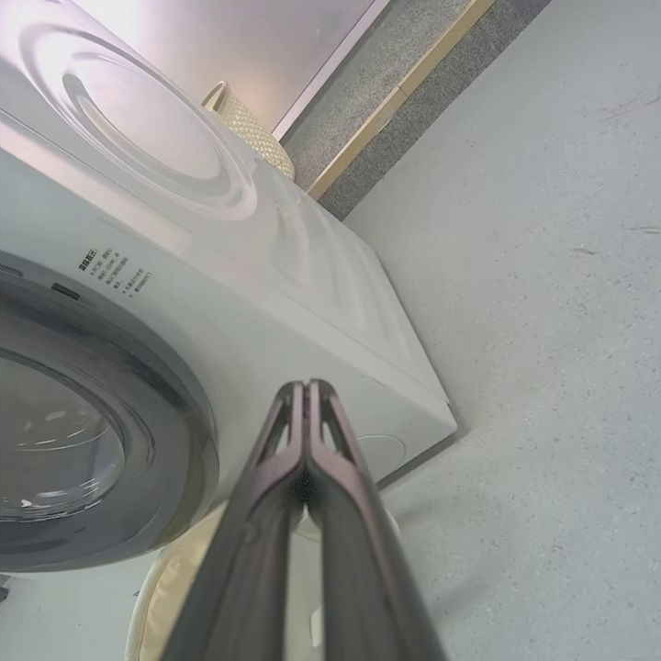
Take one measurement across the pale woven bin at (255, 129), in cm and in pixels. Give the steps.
Physical span ≈ 23.4 cm
Endpoints: (211, 92), (291, 160)
Apparent span = √((291 − 211)² + (160 − 92)²) = 105 px
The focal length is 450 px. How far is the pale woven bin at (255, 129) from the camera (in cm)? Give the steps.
Depth = focal length × physical span / apparent span = 450 × 23.4 / 105 = 100.3 cm
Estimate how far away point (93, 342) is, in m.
0.351
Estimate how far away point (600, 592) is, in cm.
40.4
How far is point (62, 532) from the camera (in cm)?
54.8
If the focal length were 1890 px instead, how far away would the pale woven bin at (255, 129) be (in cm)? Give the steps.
Depth = focal length × physical span / apparent span = 1890 × 23.4 / 105 = 421.2 cm
